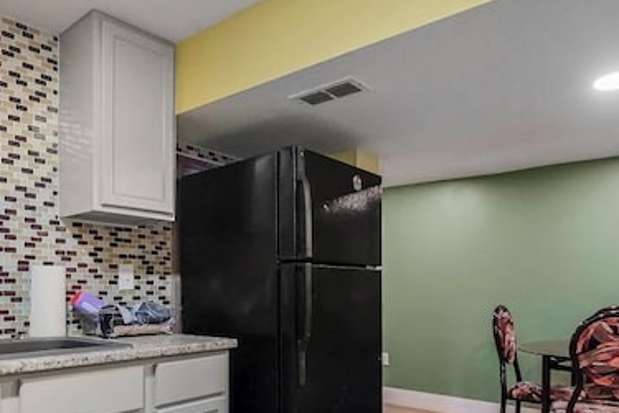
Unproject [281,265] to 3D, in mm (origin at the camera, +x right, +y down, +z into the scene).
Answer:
(-121, 251, 2188)

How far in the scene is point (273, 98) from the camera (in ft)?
7.88

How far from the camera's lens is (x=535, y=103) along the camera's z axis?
2638 mm

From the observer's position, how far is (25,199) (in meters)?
2.18

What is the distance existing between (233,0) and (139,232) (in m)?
1.17

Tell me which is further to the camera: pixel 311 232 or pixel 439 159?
pixel 439 159

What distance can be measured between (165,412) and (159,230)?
112 cm

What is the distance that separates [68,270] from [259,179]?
96cm

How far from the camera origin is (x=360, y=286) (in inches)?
98.7

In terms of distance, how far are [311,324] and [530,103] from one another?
1514 millimetres

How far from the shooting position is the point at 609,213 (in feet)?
12.7

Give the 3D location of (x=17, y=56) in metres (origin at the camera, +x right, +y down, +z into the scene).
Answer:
(-1.25, -0.63, 2.25)

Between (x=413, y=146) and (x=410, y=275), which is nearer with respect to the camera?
(x=413, y=146)

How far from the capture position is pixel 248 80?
2269 millimetres

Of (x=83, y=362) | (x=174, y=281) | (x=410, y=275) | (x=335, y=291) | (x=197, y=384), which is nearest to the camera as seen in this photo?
(x=83, y=362)

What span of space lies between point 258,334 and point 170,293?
2.45ft

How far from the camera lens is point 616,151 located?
12.2 ft

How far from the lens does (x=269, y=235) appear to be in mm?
2219

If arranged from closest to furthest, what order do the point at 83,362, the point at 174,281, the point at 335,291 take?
1. the point at 83,362
2. the point at 335,291
3. the point at 174,281

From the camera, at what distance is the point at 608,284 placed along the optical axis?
3.81m

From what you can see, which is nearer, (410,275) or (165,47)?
(165,47)

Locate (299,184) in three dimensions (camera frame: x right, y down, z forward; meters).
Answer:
(-0.05, -0.09, 2.20)

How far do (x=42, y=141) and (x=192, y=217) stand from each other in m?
0.74
